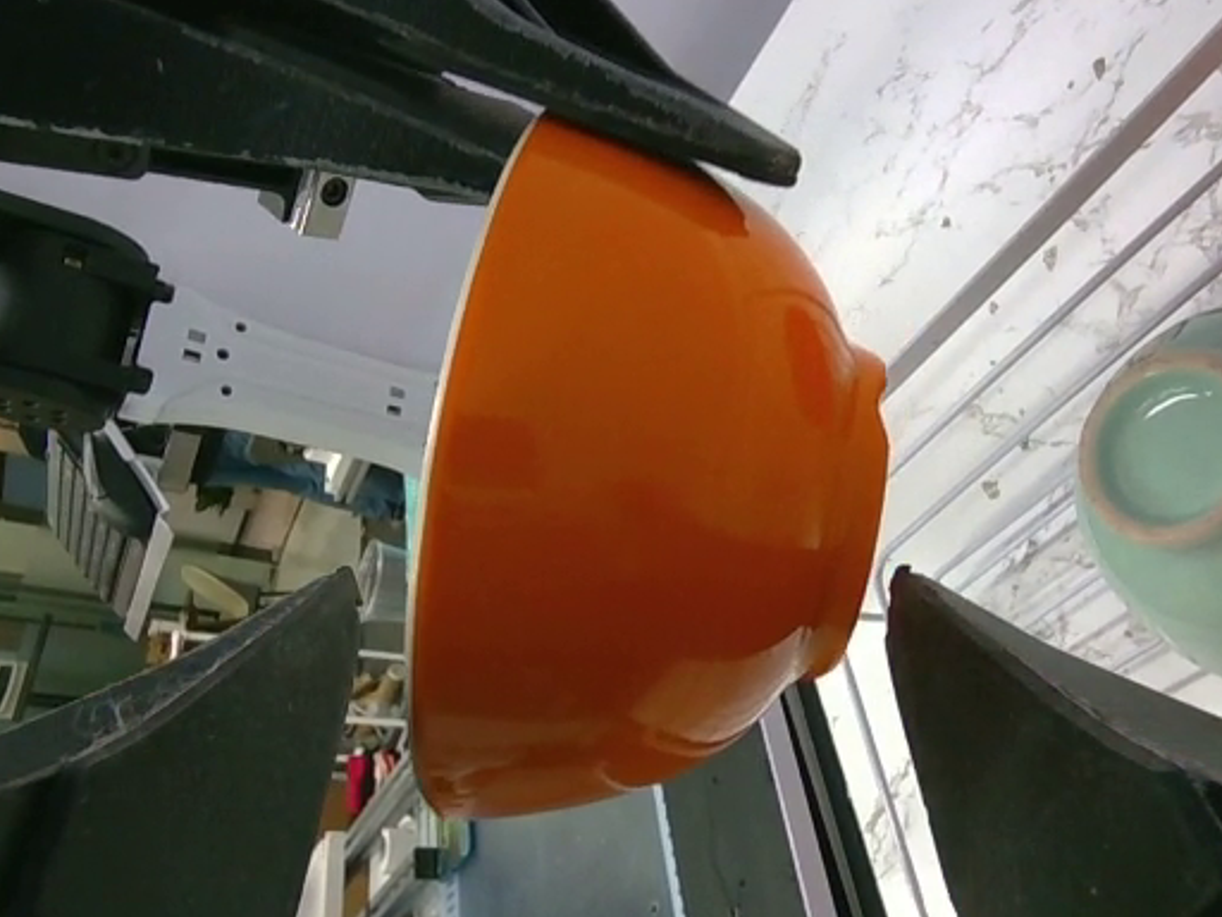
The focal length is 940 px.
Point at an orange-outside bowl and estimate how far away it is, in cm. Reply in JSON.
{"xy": [655, 462], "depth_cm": 10.9}
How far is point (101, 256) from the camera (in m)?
0.434
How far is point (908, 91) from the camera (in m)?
0.519
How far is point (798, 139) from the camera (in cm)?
60.9
